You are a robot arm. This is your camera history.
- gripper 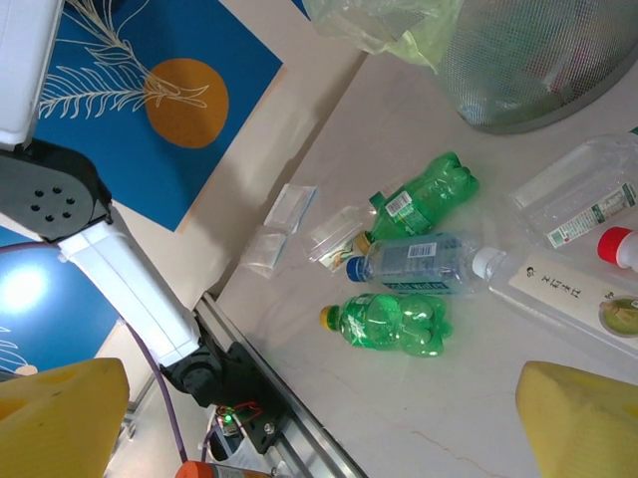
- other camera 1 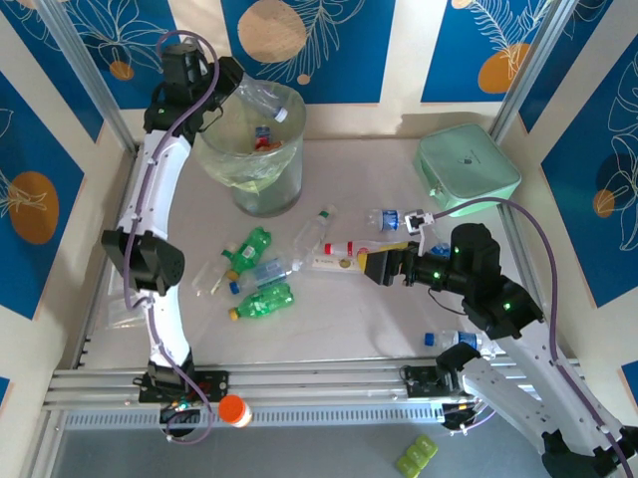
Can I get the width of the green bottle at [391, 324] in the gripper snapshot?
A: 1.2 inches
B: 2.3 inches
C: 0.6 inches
B

